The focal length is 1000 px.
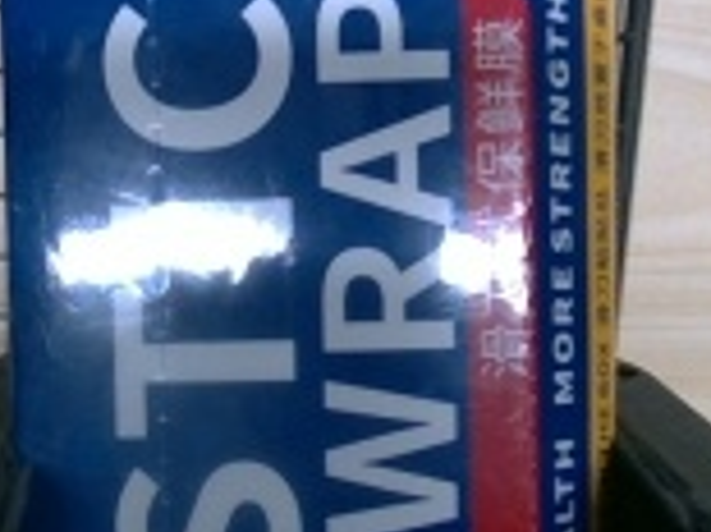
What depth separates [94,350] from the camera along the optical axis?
0.253 feet

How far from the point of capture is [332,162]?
0.260ft

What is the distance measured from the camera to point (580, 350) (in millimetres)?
82

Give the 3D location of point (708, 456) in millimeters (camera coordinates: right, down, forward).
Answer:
(28, 15, 84)

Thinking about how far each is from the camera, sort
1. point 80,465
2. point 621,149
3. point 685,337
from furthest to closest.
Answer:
1. point 685,337
2. point 621,149
3. point 80,465

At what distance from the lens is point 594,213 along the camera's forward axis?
0.084m

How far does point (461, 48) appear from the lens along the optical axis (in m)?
0.081

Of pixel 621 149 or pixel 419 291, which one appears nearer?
pixel 419 291

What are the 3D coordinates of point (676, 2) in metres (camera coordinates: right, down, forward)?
(0.069, -0.058, 0.239)

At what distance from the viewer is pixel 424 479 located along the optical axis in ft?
0.259

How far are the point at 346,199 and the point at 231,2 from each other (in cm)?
1.8

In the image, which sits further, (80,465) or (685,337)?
(685,337)

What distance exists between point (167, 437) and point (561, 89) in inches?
1.62

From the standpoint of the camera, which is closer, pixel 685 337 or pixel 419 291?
pixel 419 291

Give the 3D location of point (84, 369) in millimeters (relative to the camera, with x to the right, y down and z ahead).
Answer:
(-22, 8, 77)

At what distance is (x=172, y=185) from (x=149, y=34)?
0.039 feet

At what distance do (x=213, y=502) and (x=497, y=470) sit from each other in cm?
2.3

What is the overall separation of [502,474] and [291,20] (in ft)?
0.128

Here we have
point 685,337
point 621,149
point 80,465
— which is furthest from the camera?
point 685,337

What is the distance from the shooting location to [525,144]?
0.267 ft

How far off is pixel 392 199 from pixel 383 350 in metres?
0.012

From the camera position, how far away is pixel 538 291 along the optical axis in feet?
0.266

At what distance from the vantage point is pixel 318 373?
0.257 feet
